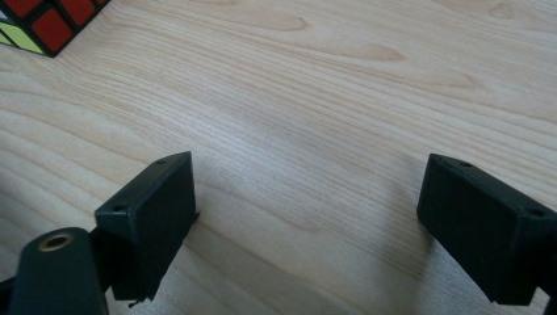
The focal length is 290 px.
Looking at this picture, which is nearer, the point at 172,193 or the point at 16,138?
the point at 172,193

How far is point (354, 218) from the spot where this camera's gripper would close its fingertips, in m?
0.026

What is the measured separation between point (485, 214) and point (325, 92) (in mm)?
80

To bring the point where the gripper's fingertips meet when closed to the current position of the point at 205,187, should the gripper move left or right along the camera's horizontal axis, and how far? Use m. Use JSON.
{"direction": "left", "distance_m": 0.036}

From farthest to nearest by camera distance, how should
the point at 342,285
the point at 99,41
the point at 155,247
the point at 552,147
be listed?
the point at 99,41, the point at 552,147, the point at 342,285, the point at 155,247

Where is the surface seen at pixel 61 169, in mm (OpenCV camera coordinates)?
(-83, 5, 109)

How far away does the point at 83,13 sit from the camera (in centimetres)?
14.2

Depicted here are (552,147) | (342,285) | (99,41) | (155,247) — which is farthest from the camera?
(99,41)

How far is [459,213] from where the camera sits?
0.233 feet

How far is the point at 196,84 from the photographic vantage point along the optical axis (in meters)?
0.128

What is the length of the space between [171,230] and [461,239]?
0.071m

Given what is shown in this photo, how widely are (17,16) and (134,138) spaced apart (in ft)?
0.231

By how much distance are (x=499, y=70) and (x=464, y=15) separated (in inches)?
1.56

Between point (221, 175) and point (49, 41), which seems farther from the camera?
point (49, 41)

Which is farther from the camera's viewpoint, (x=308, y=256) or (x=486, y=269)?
(x=308, y=256)

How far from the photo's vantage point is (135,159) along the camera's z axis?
11.1 cm

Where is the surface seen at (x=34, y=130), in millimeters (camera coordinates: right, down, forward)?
(-101, -11, 117)

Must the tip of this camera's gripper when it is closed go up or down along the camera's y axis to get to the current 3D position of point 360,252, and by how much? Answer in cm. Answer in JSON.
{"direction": "down", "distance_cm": 2.5}

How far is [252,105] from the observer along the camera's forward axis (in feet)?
0.402

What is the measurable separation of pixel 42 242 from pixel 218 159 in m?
0.065

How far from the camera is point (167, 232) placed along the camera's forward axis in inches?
2.65

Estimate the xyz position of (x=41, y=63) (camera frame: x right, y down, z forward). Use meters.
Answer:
(-0.113, -0.045, 0.135)

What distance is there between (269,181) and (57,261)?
70 mm

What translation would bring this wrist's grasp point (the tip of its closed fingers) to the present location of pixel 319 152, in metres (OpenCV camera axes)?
(0.008, -0.008, -0.001)

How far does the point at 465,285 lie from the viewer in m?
0.089

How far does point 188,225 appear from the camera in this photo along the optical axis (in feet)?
0.274

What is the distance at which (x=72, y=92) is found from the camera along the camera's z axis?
127mm
